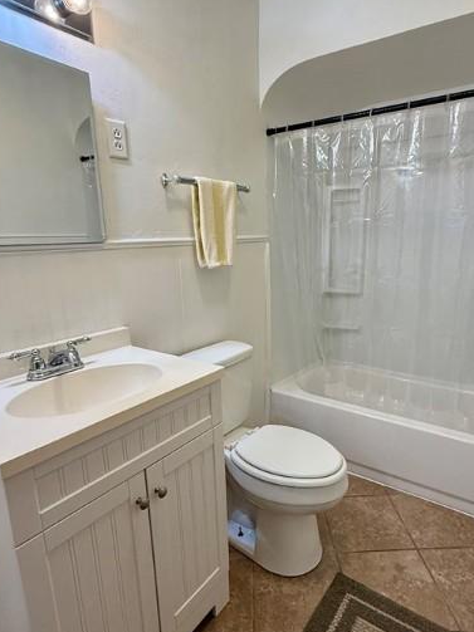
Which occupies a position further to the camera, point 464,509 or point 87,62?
point 464,509

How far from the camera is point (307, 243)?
90.1 inches

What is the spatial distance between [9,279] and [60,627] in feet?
2.88

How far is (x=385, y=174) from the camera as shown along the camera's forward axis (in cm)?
202

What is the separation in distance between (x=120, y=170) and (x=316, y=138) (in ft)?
3.77

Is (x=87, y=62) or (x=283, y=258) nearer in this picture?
(x=87, y=62)

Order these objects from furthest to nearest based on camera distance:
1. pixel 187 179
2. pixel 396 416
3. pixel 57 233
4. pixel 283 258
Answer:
pixel 283 258 > pixel 396 416 > pixel 187 179 > pixel 57 233

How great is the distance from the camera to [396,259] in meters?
2.09

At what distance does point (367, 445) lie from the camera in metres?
1.97

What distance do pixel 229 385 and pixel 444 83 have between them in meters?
1.72

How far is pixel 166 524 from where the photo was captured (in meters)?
1.06

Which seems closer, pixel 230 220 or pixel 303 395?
pixel 230 220

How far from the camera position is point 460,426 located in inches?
76.9

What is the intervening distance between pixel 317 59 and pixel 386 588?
2155mm

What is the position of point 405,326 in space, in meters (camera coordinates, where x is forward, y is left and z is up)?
(2.12, -0.94, -0.06)

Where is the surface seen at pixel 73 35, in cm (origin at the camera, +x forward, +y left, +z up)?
(126, 49, 85)

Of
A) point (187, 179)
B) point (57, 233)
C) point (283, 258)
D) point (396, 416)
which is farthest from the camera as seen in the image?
point (283, 258)

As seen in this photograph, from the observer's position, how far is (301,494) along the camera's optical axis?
4.33 ft

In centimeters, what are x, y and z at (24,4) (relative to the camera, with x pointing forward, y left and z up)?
(115, 57, 85)

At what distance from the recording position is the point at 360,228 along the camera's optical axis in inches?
84.7

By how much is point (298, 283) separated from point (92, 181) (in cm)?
133

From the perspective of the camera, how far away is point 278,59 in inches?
73.1

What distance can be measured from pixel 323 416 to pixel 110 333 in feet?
4.08
